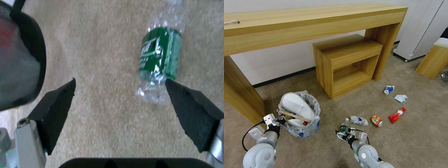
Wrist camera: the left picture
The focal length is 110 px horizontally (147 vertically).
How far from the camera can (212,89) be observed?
0.17 m

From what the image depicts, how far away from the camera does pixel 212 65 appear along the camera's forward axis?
0.565 ft

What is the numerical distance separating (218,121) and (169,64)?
0.10 m

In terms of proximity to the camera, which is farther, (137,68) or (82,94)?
(82,94)

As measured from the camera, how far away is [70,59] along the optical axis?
39.1cm

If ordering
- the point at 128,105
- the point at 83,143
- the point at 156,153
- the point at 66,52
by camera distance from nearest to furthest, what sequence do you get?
the point at 156,153
the point at 128,105
the point at 83,143
the point at 66,52

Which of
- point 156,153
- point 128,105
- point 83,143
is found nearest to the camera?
point 156,153

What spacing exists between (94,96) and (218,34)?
0.856 ft

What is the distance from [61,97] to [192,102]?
0.10 m

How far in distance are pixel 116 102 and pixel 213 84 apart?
173mm

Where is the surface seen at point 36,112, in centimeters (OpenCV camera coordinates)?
(-5.3, 1.5, 7.8)

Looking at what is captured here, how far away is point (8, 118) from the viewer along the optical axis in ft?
2.13

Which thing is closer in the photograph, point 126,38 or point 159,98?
point 159,98

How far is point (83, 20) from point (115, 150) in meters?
0.33

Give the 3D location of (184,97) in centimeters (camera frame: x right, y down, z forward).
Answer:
(6.1, 0.8, 9.6)

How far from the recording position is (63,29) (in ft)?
1.50

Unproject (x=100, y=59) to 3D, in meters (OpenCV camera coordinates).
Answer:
(-0.034, -0.050, 0.312)

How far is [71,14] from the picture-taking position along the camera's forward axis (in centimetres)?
44.5

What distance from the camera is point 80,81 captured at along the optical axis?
13.42 inches

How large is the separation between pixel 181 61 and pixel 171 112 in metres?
0.07

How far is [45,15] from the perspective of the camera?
0.60m

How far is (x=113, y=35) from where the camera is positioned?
0.30m

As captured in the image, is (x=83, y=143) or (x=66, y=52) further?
(x=66, y=52)
